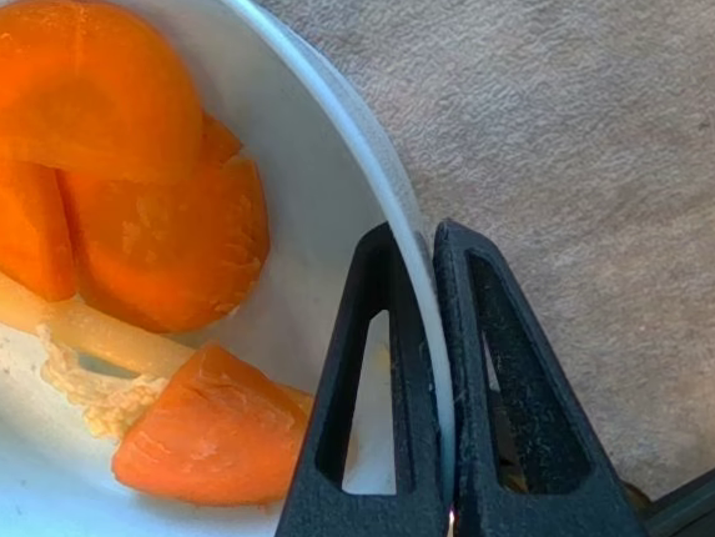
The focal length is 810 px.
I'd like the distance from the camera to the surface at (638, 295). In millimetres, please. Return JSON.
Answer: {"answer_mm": 767}
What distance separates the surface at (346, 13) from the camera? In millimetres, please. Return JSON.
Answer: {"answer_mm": 715}
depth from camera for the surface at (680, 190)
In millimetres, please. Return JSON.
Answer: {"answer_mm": 737}
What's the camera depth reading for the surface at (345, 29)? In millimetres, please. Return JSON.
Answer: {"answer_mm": 718}
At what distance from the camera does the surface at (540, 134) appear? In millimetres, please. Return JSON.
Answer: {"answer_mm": 730}
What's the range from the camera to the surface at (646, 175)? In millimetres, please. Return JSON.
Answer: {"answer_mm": 735}
